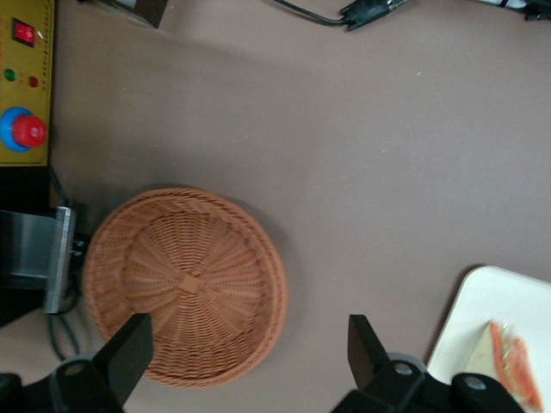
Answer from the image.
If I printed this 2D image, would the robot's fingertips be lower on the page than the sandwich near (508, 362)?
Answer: No.
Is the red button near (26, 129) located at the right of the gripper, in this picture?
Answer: no
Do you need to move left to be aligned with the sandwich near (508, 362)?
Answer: no
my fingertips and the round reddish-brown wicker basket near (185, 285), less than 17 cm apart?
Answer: no
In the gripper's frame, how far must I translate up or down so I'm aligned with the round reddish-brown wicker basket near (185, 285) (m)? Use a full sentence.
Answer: In gripper coordinates, the vertical correction needed to align with the round reddish-brown wicker basket near (185, 285) is 0.113 m down.
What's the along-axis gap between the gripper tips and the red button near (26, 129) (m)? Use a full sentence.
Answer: The approach-axis offset between the TCP and the red button near (26, 129) is 0.280 m.
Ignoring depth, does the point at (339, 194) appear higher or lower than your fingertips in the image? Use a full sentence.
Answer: In the image, the point at (339, 194) appears higher than the fingertips.
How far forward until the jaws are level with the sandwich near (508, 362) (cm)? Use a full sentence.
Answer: The forward distance from the fingertips along the gripper's axis to the sandwich near (508, 362) is 24.2 cm.
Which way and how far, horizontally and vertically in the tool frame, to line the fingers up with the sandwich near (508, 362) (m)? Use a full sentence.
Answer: The alignment correction needed for the sandwich near (508, 362) in the tool frame is 0.316 m right and 0.190 m down.
